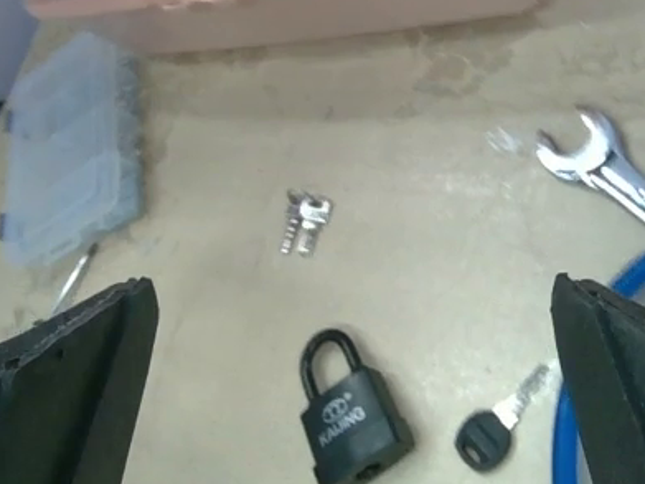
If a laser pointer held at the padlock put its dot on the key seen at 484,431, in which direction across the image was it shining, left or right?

right

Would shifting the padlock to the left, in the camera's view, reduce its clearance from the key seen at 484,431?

no

